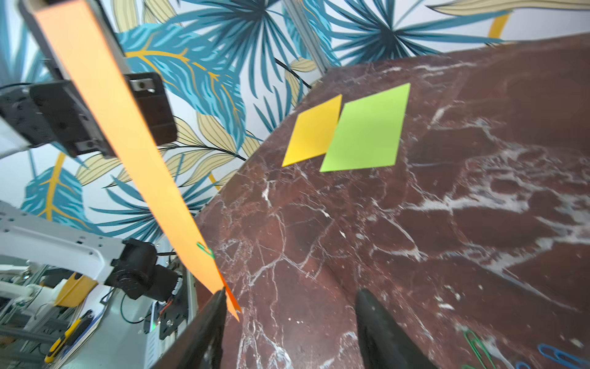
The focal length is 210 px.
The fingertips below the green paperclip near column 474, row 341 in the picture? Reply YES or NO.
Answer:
NO
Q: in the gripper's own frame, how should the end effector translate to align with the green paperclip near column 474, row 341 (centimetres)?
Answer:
16.3 to the right, 11.3 down
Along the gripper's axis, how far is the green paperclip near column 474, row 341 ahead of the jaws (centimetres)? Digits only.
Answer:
4.5
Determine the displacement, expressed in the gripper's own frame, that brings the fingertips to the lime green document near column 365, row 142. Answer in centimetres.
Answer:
14.8 to the right, 3.2 down, 34.0 forward
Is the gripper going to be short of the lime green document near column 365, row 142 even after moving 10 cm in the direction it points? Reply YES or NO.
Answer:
YES
